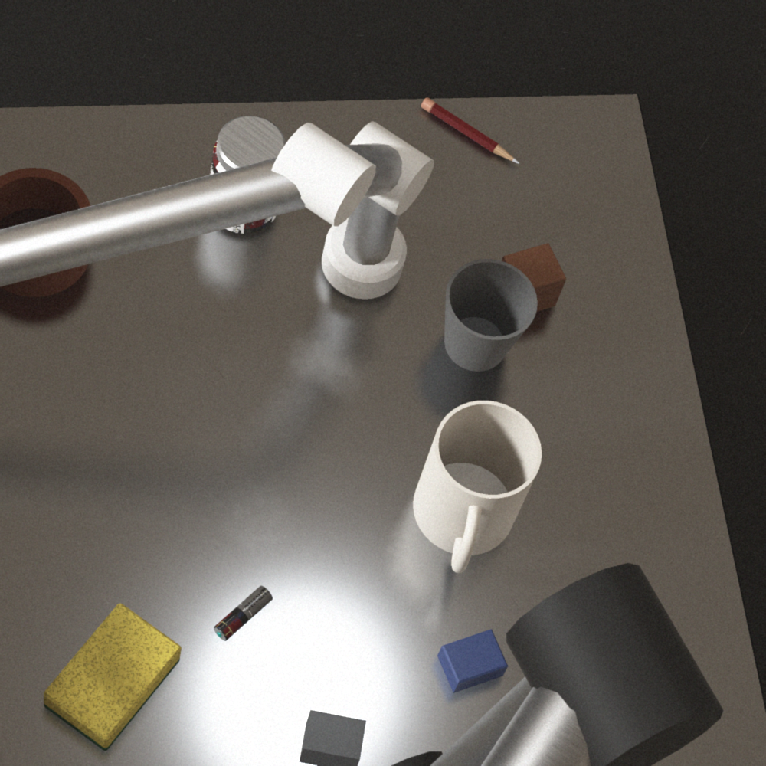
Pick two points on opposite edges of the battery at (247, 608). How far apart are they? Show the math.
Actual span ≈ 5.2 cm
Edges: (218, 635), (268, 590)
Span in the image = √((268 − 218)² + (635 − 590)²) = 67 px
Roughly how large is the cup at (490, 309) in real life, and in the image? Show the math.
Actual span ≈ 9.0 cm
Edges: (489, 368), (492, 259)
Span in the image = √((492 − 489)² + (368 − 259)²) = 109 px
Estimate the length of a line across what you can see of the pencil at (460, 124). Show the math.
Actual span ≈ 9.9 cm
Edges: (423, 101), (518, 161)
Span in the image = √((518 − 423)² + (161 − 101)²) = 112 px
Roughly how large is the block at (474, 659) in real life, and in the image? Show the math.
Actual span ≈ 4.5 cm
Edges: (444, 670), (500, 651)
Span in the image = √((500 − 444)² + (670 − 651)²) = 59 px
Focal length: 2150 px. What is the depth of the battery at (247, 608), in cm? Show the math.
Depth = focal length × actual span / span in the image = 2150 × 5.2 / 67 = 166.9 cm
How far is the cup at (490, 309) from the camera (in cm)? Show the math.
Depth = focal length × actual span / span in the image = 2150 × 9.0 / 109 = 177.5 cm
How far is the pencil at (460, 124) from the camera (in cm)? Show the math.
Depth = focal length × actual span / span in the image = 2150 × 9.9 / 112 = 190.0 cm
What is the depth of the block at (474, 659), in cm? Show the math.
Depth = focal length × actual span / span in the image = 2150 × 4.5 / 59 = 164.0 cm
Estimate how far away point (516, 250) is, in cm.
183.6
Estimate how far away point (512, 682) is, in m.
1.654
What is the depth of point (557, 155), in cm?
188.7
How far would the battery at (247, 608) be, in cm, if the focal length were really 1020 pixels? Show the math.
Depth = focal length × actual span / span in the image = 1020 × 5.2 / 67 = 79.2 cm
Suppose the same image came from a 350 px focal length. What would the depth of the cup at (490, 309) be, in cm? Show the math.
Depth = focal length × actual span / span in the image = 350 × 9.0 / 109 = 28.9 cm
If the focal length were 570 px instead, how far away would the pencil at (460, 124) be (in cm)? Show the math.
Depth = focal length × actual span / span in the image = 570 × 9.9 / 112 = 50.4 cm
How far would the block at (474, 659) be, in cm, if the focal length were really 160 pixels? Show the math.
Depth = focal length × actual span / span in the image = 160 × 4.5 / 59 = 12.2 cm
